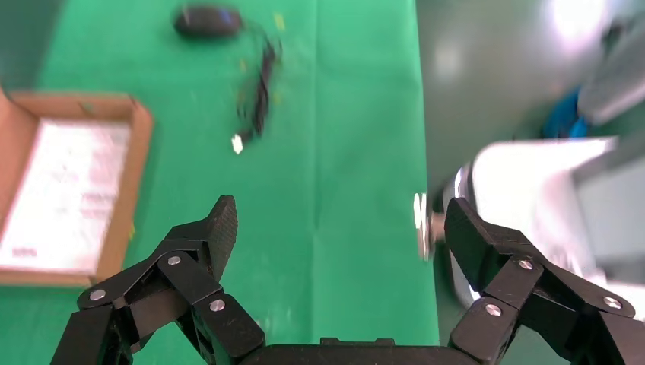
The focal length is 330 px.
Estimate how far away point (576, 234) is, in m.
0.412
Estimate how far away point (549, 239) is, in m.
0.410
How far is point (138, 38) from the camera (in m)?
0.522
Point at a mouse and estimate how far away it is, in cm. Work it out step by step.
Location: (204, 20)
Edges: (175, 21), (241, 21)
Apparent span = 241 - 175 = 66 px
True span ≈ 10.0 cm
Depth = focal length × true span / apparent span = 330 × 10.0 / 66 = 50.0 cm
